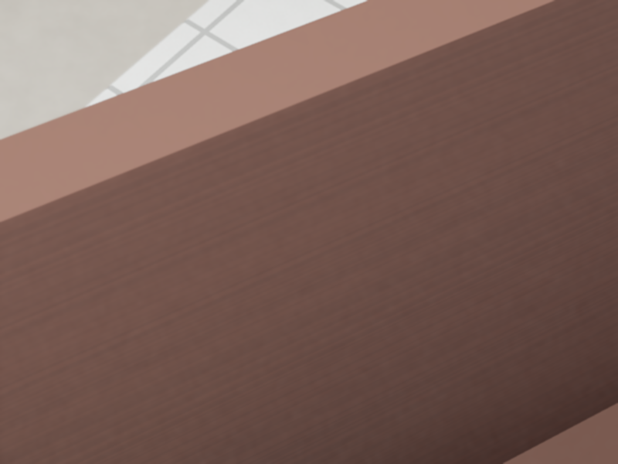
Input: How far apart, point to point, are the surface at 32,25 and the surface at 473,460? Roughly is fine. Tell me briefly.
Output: Looks like 1491 millimeters.
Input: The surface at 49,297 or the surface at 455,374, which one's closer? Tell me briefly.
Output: The surface at 49,297 is nearer the lens.
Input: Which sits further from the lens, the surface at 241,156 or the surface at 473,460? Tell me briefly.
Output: The surface at 473,460 lies farther out.
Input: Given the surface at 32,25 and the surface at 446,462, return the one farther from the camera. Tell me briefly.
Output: Farther: the surface at 32,25
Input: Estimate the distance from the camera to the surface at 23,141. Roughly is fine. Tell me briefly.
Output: Depth: 165 millimeters.
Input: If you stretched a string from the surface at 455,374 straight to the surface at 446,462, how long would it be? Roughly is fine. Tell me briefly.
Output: Roughly 61 millimeters.
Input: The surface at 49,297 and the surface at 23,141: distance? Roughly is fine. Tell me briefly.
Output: 25 millimeters
